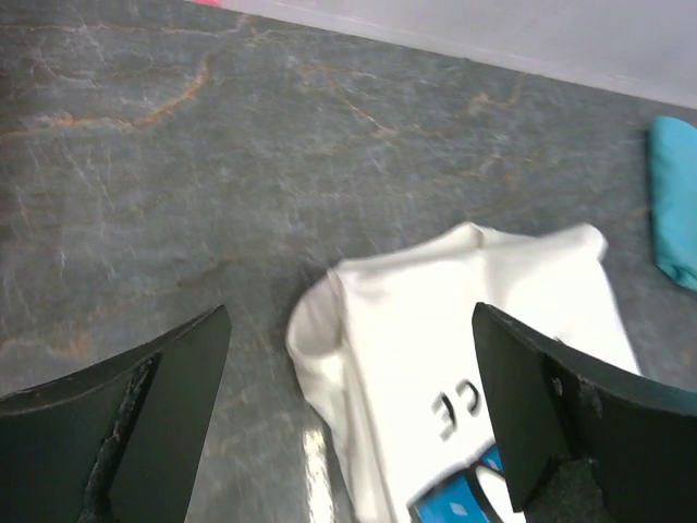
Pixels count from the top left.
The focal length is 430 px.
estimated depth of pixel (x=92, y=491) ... 7.3 cm
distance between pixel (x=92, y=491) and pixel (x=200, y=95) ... 30.8 cm
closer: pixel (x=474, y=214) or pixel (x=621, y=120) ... Pixel (x=474, y=214)
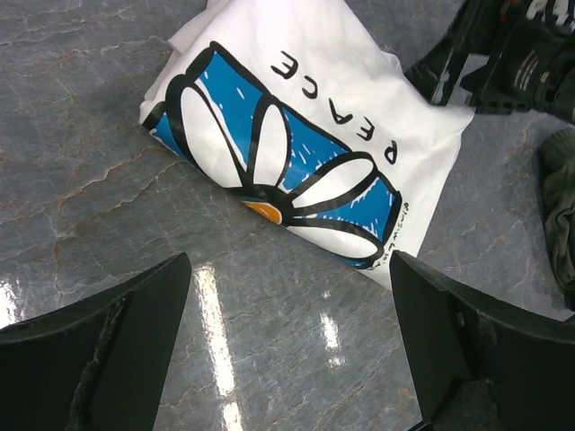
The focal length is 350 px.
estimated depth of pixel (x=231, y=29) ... 24.0 cm
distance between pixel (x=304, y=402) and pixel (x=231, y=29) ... 29.3 cm
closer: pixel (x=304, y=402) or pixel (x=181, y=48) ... Pixel (x=181, y=48)
